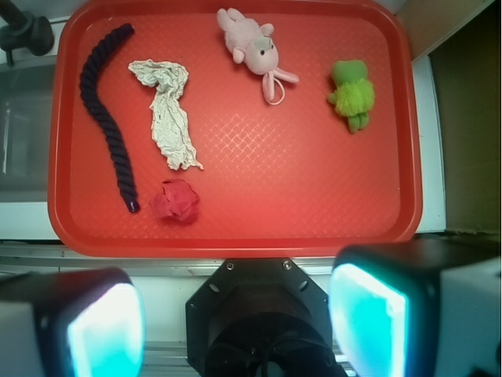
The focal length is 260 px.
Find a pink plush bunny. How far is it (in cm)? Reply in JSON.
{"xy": [256, 46], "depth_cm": 25.6}
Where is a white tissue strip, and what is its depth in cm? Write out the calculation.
Position in the image: (166, 114)
Edge pixels: (155, 62), (191, 166)
Span in pixels = sqrt((191 - 155)^2 + (166 - 62)^2) = 110 px
True span ≈ 11.8 cm
Distance from the camera = focal length * true span / span in pixels = 260 * 11.8 / 110 = 27.9 cm
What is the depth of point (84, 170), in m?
0.281
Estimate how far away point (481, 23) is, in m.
0.217
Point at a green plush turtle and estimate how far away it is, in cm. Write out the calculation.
Position in the image: (351, 94)
Edge pixels: (351, 60), (351, 132)
Span in pixels = 132 - 60 = 72 px
True span ≈ 7.5 cm
Distance from the camera = focal length * true span / span in pixels = 260 * 7.5 / 72 = 27.1 cm
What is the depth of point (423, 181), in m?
0.287
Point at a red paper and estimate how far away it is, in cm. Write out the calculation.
Position in the image: (175, 199)
Edge pixels: (173, 219), (179, 179)
Span in pixels = sqrt((179 - 173)^2 + (219 - 179)^2) = 40 px
True span ≈ 3.9 cm
Distance from the camera = focal length * true span / span in pixels = 260 * 3.9 / 40 = 25.4 cm
